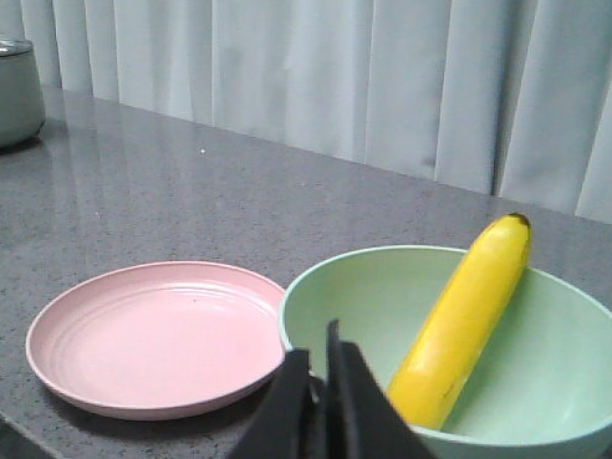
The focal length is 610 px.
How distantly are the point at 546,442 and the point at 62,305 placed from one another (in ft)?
1.222

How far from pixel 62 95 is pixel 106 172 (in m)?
0.534

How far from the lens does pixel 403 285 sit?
443 millimetres

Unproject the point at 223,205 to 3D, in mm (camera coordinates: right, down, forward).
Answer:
(-103, -29, 761)

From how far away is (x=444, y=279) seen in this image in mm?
441

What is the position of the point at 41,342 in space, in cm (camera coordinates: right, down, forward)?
(-19.1, 8.2, 44.9)

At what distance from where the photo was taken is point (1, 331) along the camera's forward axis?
49.4 cm

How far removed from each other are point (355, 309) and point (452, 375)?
8.3cm

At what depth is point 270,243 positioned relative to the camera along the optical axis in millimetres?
665

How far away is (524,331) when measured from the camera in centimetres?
41.8

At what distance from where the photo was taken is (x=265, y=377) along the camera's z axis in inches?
16.29

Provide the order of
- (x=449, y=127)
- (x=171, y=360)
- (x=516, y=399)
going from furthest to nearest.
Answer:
1. (x=449, y=127)
2. (x=171, y=360)
3. (x=516, y=399)

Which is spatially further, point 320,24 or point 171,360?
point 320,24

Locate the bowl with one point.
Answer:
[564,432]

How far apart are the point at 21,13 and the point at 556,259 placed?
48.33 inches

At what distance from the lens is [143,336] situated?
0.487m

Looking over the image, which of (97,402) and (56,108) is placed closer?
(97,402)

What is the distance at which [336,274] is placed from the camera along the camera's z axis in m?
0.421
